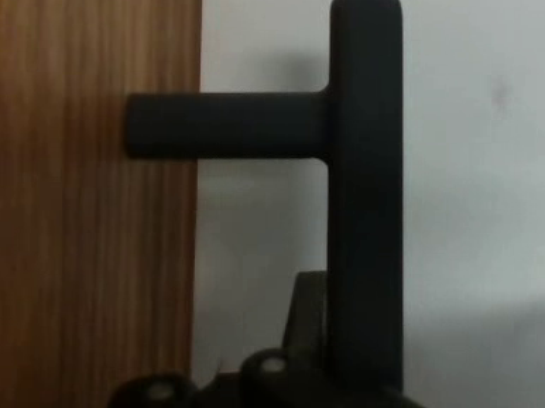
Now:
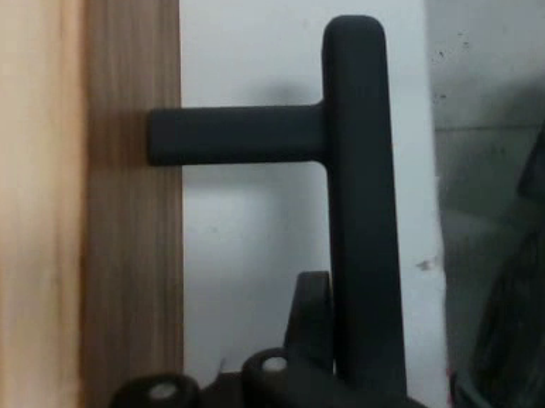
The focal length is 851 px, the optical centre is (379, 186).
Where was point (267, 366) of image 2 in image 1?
on the gripper
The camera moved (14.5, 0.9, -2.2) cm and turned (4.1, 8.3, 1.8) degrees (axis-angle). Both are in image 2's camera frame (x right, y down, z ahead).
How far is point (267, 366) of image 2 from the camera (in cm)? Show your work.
In image 1: it moves with the camera, so can't triangulate
Depth ≈ 13.5 cm
